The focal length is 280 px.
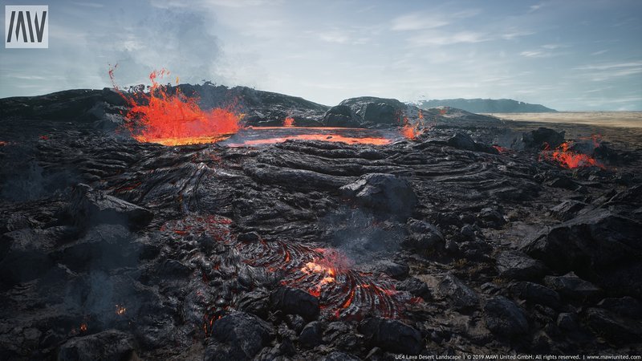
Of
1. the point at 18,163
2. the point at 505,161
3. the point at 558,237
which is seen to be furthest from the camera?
the point at 505,161

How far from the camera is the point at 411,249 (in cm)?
1002

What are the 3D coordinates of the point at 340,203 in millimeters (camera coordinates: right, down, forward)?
(901, 1049, 12750)

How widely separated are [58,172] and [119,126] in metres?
18.4

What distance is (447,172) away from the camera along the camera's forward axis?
55.4ft

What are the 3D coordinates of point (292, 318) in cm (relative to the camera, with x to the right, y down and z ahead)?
(-68, 328, 664)

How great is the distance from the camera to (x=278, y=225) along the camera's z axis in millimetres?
11320

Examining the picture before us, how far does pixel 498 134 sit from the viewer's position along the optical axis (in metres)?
37.2

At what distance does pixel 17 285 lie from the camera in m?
7.42

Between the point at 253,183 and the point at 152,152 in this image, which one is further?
the point at 152,152

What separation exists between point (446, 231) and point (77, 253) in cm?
1267

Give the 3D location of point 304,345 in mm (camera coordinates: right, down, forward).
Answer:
(-357, 3583, 6043)

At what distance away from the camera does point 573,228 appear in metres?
7.99

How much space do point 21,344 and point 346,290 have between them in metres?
7.28

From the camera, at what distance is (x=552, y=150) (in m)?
27.2

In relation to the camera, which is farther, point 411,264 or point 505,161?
point 505,161

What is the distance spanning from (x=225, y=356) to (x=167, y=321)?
2139 mm

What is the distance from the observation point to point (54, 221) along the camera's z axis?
1020 cm

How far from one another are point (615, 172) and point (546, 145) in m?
7.87

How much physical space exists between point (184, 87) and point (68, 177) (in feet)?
131

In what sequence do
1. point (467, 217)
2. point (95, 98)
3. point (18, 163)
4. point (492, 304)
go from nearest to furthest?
point (492, 304)
point (467, 217)
point (18, 163)
point (95, 98)

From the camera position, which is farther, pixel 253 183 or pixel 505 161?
pixel 505 161

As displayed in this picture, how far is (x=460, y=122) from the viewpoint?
6203 cm
